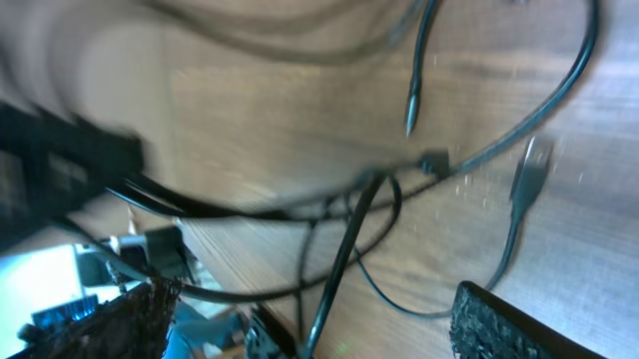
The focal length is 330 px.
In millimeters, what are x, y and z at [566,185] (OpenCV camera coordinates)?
(142, 5, 182)

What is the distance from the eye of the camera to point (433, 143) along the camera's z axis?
0.244m

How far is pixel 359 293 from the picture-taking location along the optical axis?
0.335 m

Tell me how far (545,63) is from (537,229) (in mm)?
98

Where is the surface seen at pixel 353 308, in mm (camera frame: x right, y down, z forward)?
(40, 141, 348)

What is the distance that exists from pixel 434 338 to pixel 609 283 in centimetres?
13.7

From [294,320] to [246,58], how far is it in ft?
1.216

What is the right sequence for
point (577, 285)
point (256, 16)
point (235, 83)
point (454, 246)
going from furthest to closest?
point (235, 83)
point (256, 16)
point (454, 246)
point (577, 285)

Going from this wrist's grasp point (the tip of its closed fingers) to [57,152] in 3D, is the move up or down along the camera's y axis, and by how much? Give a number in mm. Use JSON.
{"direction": "up", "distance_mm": 42}

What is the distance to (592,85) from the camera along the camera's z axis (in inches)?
6.58

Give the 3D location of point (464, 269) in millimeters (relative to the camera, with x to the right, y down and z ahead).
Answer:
(109, 68, 239)

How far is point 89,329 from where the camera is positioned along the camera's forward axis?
6.4 cm

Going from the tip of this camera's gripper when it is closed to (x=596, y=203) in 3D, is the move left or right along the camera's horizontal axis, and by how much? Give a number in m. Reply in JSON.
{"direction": "right", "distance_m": 0.151}

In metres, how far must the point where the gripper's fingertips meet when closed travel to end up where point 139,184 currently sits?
0.067

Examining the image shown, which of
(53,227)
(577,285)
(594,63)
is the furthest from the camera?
(577,285)

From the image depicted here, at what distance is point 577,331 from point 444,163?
5.03 inches

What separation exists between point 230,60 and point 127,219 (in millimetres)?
506

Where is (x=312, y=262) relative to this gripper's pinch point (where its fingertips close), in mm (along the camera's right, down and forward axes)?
(-6, 69, 301)

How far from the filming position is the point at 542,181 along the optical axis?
19.1 centimetres

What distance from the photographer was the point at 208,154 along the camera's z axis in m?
0.612

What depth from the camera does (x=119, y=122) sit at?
2.332ft

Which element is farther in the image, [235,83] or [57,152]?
[235,83]

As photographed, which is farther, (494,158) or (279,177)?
(279,177)

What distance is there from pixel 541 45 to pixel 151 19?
77.5 cm

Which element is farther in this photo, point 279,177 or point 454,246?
point 279,177

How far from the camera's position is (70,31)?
2.052ft

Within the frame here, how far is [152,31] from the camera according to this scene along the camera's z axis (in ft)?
2.355
